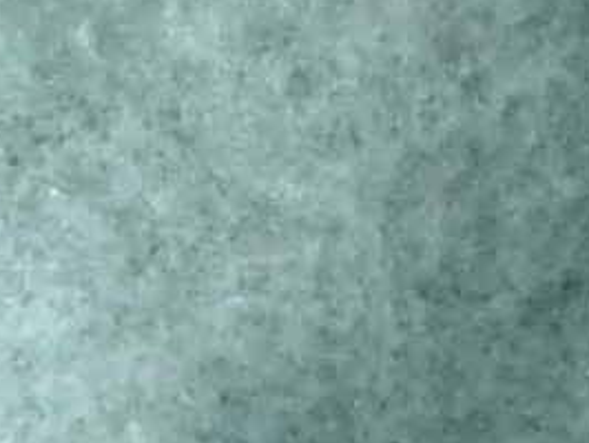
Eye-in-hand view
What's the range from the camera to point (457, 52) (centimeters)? 12.9
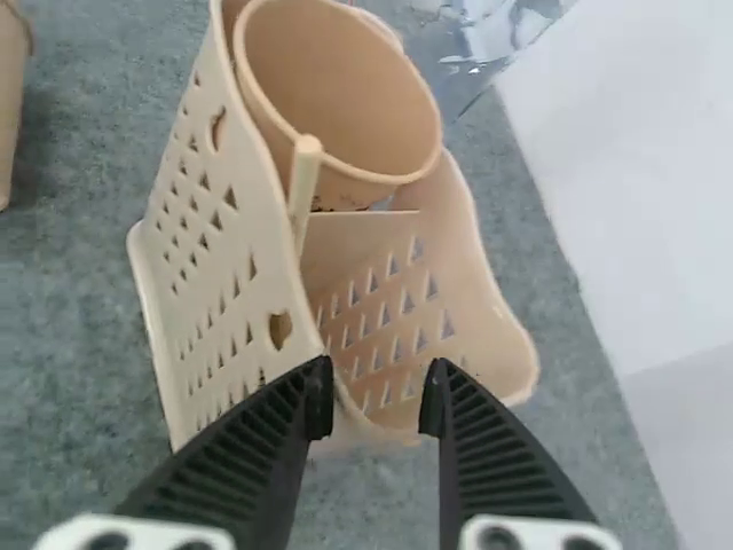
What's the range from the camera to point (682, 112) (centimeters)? 40.6
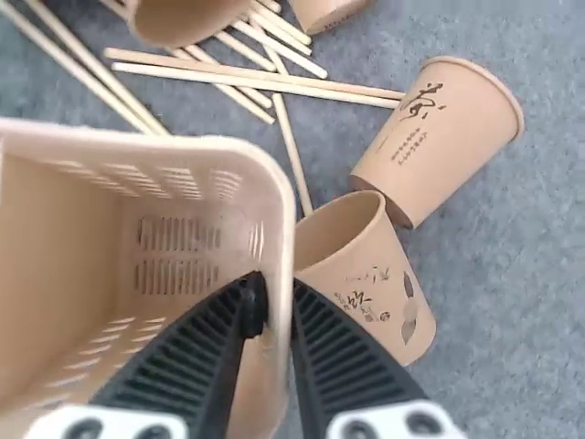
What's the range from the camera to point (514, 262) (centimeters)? 31.1
